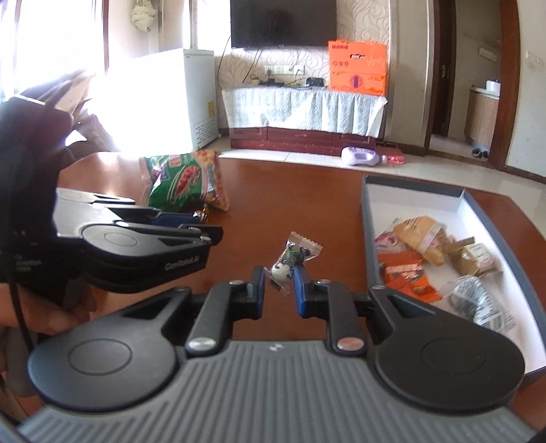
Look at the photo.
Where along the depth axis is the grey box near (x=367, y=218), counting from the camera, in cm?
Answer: Depth: 27.1cm.
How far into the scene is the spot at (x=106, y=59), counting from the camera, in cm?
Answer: Looks like 165.3cm.
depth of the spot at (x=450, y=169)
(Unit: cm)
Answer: Looks like 178.2cm.
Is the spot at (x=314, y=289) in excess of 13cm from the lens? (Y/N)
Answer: N
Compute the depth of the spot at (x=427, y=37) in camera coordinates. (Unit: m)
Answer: Somewhere near 1.507m.
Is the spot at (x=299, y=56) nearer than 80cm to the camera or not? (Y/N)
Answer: N
